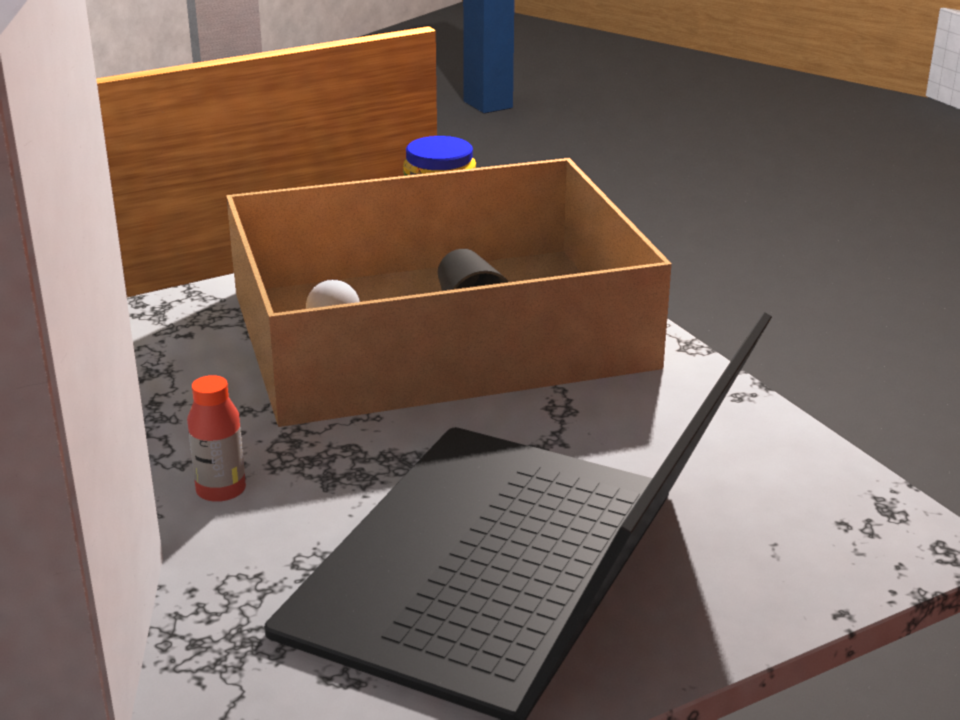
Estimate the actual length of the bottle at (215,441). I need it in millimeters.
113 millimetres.
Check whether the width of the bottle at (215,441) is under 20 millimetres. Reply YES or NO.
NO.
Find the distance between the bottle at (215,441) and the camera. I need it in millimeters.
1194 millimetres.
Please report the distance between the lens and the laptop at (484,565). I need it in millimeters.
1126 millimetres.
